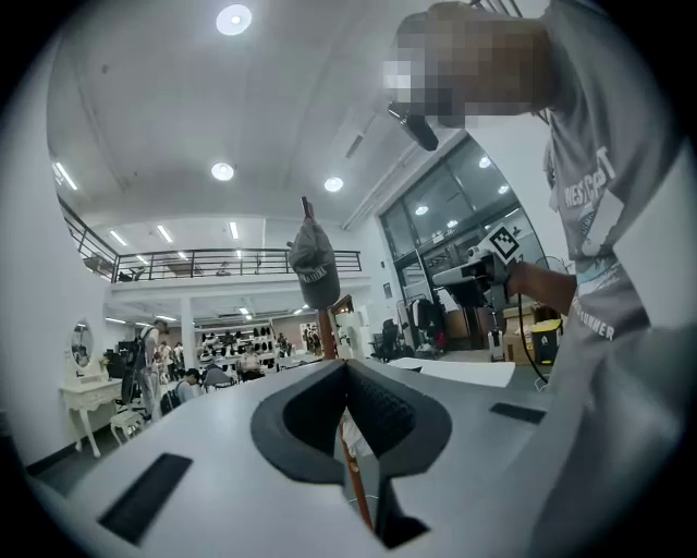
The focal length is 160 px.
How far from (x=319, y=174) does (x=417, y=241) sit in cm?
332.2

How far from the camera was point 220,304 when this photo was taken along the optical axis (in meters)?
3.866

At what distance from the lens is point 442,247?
3.547 m

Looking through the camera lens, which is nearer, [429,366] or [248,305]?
[429,366]

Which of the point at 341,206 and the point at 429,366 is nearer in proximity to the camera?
the point at 429,366

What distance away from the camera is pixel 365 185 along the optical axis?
15.096 feet

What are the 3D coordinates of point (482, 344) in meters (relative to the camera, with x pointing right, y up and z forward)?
(2.786, -1.356, 2.690)

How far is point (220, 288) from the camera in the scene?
131.73 inches

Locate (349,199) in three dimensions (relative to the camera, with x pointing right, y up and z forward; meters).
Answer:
(0.050, 2.607, 5.097)

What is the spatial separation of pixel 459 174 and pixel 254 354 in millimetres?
5999

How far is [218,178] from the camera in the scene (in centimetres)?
282.4

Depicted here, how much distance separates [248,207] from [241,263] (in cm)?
177.7

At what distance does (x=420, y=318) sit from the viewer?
342.1 cm

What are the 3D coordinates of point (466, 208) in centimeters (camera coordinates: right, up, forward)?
(258.2, 153.1, 295.3)

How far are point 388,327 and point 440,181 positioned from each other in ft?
12.136

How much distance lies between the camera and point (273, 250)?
14.493ft

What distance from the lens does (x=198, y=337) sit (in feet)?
9.792

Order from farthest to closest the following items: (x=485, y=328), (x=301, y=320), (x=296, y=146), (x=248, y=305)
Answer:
(x=301, y=320) > (x=248, y=305) > (x=296, y=146) > (x=485, y=328)

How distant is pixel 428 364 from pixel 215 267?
16.139 feet

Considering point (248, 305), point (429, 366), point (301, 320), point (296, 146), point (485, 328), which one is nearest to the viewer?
point (429, 366)

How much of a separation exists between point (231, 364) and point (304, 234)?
13.902ft

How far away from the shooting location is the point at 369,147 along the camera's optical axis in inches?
135.54
